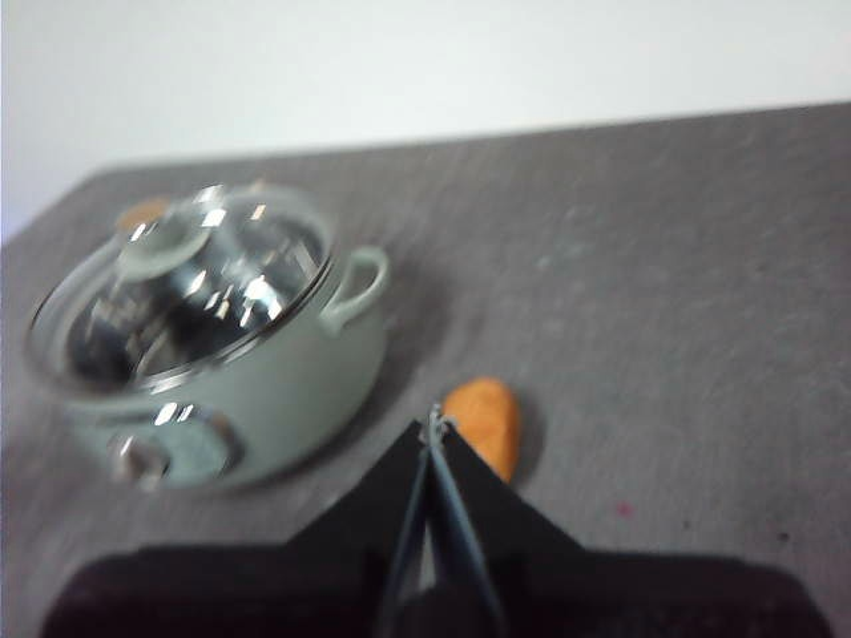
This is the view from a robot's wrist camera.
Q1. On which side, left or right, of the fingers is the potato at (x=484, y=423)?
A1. right

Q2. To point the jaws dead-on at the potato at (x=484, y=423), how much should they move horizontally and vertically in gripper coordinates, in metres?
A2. right by 0.032 m; down by 0.134 m

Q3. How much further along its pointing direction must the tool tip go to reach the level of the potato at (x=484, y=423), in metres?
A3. 0.223 m

